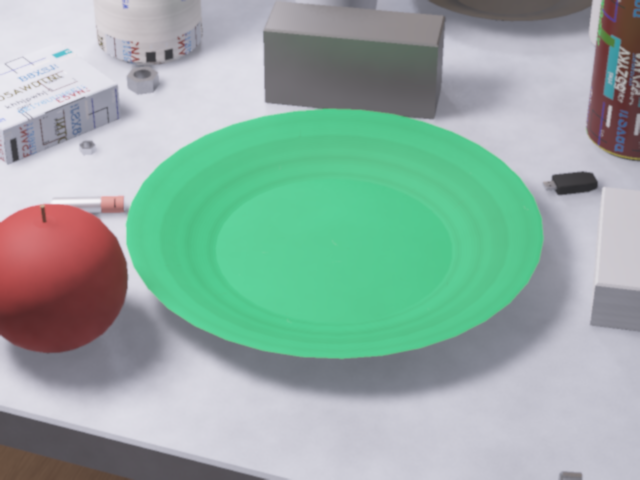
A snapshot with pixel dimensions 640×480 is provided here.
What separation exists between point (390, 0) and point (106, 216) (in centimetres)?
33.2

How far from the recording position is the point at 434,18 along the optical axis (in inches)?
41.30

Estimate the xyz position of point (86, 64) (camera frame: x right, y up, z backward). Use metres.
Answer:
(-0.157, 0.118, -1.059)

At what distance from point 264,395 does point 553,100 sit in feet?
1.152

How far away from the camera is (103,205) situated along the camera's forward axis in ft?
3.163

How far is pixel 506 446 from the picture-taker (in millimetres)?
810

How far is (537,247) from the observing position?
906 mm

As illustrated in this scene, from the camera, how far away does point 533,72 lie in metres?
1.106

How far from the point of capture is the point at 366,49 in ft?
3.387

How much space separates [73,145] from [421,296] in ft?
0.891

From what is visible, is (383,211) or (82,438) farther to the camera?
(383,211)

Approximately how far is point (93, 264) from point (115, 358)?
0.063 metres

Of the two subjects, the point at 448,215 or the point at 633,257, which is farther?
the point at 448,215

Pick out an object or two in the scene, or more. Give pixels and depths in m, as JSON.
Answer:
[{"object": "plate", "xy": [334, 233], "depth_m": 0.948}, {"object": "plug", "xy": [571, 183], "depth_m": 0.985}]

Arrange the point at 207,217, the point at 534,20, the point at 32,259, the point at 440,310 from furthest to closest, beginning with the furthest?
the point at 534,20 → the point at 207,217 → the point at 440,310 → the point at 32,259

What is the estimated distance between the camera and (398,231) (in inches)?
37.41

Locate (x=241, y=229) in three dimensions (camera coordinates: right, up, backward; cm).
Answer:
(-4.7, 0.6, -95.1)

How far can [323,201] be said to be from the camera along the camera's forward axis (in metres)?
0.975
